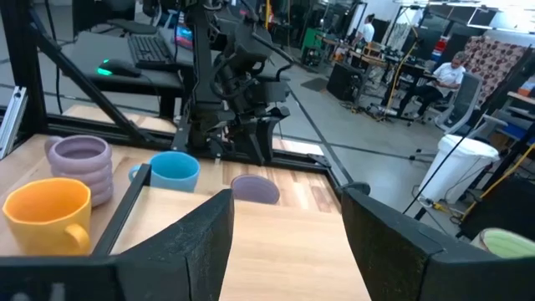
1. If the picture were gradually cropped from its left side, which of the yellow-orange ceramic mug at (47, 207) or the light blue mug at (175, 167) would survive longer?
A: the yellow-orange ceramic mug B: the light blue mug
B
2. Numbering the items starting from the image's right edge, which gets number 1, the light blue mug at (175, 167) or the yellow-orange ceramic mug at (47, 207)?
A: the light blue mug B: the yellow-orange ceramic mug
A
